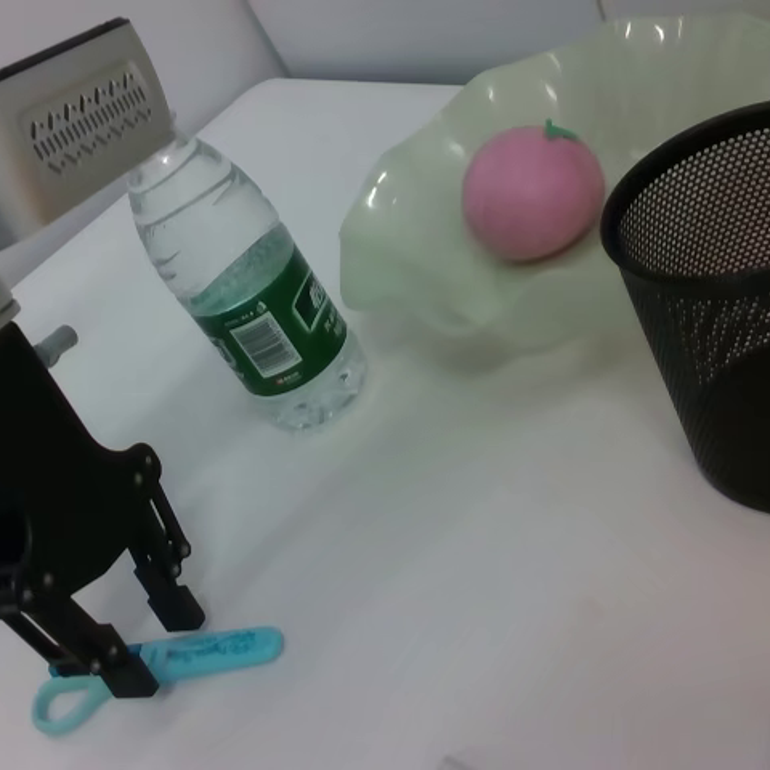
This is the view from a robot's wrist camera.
Q1. What's the distance from my viewpoint to the peach? I need it in cm.
A1. About 44.3 cm

Q2. Tell me if the peach would slide into a 12 cm opening without touching the sides. Yes or no?
A2. Yes

